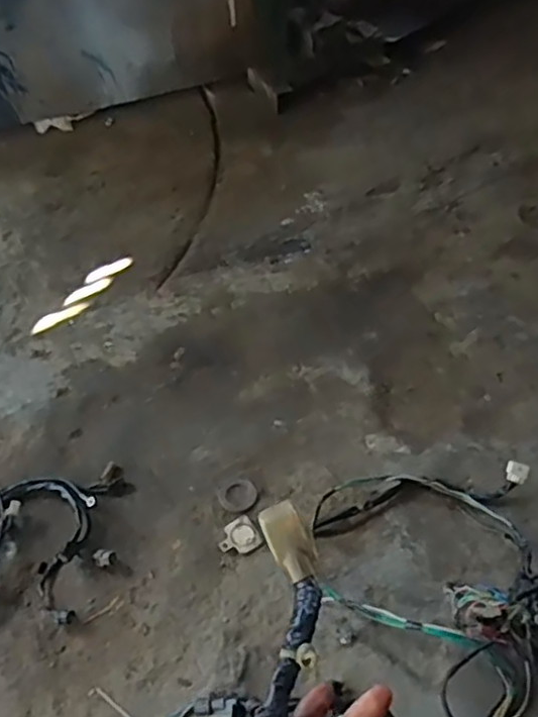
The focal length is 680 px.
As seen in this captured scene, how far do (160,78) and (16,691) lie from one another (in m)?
1.406

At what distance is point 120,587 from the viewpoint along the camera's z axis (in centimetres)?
87.2

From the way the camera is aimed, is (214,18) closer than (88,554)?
No

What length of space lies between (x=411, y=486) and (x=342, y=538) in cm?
12.1

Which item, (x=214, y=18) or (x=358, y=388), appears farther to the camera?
(x=214, y=18)

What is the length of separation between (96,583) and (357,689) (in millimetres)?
358

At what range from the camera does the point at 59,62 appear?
1.567 m

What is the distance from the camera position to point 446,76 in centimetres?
174.8

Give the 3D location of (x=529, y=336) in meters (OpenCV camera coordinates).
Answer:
(0.429, -0.035, 1.117)

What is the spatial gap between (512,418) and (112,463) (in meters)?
0.597

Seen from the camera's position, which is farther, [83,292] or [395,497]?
[83,292]

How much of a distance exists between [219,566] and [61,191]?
94.4 centimetres

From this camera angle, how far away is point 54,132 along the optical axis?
5.375 feet

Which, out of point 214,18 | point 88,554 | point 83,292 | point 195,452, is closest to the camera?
point 88,554

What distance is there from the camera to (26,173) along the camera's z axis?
152.5 centimetres

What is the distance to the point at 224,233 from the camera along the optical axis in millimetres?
1359

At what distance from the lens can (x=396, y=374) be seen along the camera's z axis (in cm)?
109.7

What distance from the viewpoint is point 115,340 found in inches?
46.34

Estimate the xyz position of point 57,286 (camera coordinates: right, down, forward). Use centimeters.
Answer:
(-39.6, -13.4, 127.4)

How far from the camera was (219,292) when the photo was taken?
4.086ft

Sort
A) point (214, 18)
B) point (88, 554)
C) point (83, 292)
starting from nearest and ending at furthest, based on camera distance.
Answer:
point (88, 554), point (83, 292), point (214, 18)

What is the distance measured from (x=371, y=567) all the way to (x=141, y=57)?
52.38 inches

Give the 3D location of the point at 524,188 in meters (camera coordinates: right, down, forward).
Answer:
(0.535, -0.355, 1.434)
